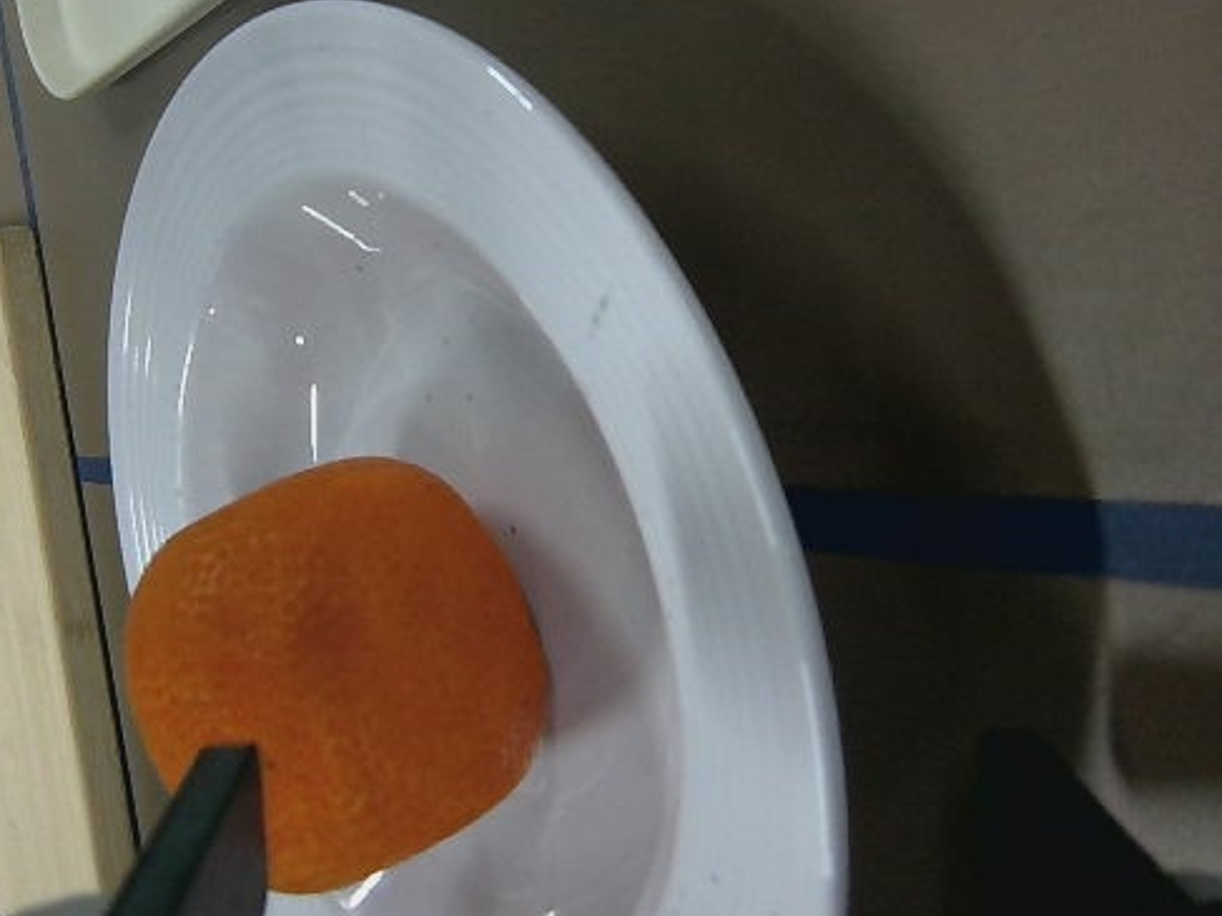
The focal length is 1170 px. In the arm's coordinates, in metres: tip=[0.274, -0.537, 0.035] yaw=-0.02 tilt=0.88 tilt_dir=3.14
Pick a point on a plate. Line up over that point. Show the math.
Plate: pixel (382, 257)
Where the gripper would land: (676, 734)
Error right in the picture ≈ -0.079 m
Error up in the picture ≈ 0.066 m
Picture right, in the arm's axes = (cos(yaw), sin(yaw)) = (cos(-0.02), sin(-0.02)) = (1.000, -0.020)
Picture up, in the arm's axes = (-sin(yaw), cos(yaw)) = (0.020, 1.000)
Move = error right × picture right + error up × picture up = -0.079 × (1.000, -0.020) + 0.066 × (0.020, 1.000) = (-0.078, 0.068) m
New position = tip + move = (0.274, -0.537) + (-0.078, 0.068) = (0.196, -0.469) m
Distance to move = √((-0.078)² + 0.068²) = 0.103 m
Lined up already (within 0.02 m)? 0.103 ≥ 0.02, so no
